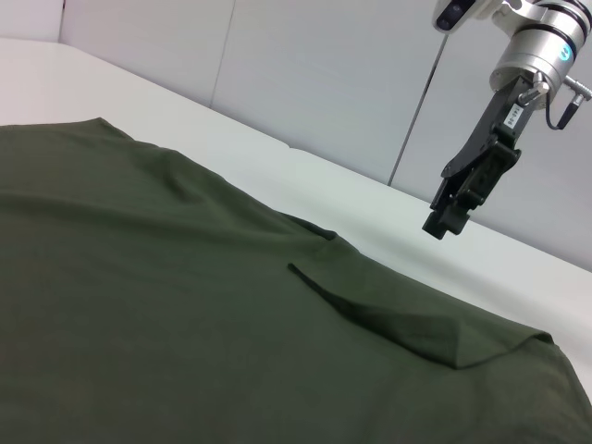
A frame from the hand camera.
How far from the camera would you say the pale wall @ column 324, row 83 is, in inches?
38.9 inches.
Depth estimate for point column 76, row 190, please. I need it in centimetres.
57.2 centimetres.
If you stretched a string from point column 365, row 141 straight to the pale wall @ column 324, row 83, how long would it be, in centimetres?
12.6 centimetres.
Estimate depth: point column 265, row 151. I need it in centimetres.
93.7 centimetres.
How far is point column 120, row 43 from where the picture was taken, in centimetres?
115.7 centimetres.
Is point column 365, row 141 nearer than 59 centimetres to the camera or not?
No.
